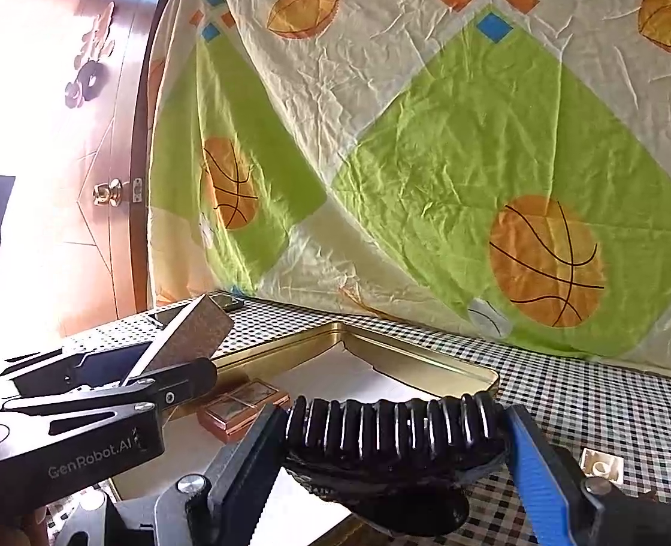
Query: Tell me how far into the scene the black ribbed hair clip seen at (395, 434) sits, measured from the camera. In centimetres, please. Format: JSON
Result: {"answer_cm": 10.1}
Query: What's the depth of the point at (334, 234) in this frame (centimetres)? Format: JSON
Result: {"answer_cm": 55.7}
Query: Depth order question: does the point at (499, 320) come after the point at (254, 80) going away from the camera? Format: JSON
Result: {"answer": false}
